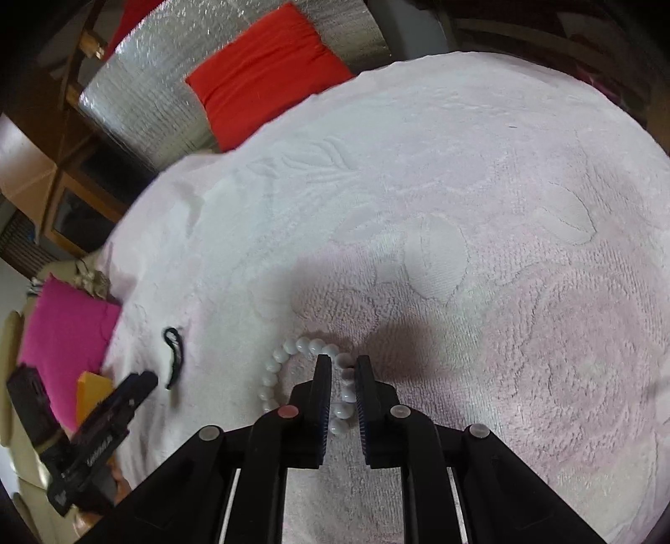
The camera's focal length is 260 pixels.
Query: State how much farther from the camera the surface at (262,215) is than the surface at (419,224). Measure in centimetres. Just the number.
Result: 9.1
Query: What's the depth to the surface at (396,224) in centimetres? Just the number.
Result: 16.3
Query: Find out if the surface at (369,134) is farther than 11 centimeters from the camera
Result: yes
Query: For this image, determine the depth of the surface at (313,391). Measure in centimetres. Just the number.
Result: 8.7
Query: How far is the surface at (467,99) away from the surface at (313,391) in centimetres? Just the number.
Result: 31.0
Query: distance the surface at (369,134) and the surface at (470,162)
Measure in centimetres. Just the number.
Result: 12.0
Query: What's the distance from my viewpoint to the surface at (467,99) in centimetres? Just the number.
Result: 19.6
